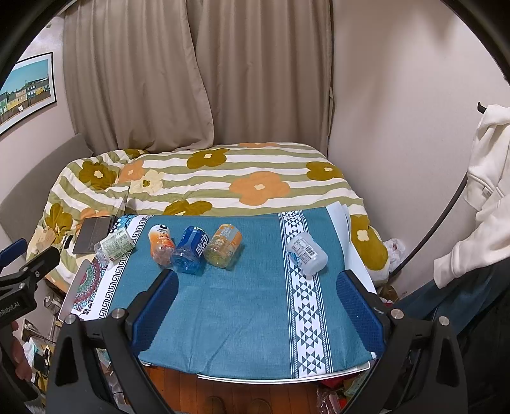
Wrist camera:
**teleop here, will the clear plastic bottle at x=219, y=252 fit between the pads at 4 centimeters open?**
no

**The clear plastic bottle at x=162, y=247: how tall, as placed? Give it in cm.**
5.9 centimeters

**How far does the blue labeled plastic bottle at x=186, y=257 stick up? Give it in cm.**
6.2 centimeters

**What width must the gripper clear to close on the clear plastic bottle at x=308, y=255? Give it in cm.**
5.8 centimeters

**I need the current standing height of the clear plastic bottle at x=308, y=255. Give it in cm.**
6.0 centimeters

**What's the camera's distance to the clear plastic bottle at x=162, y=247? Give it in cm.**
38.8 centimeters

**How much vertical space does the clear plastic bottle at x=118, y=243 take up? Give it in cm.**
6.3 centimeters

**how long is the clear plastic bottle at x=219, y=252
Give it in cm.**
9.8 centimeters

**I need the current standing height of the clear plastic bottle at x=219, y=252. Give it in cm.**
6.0 centimeters

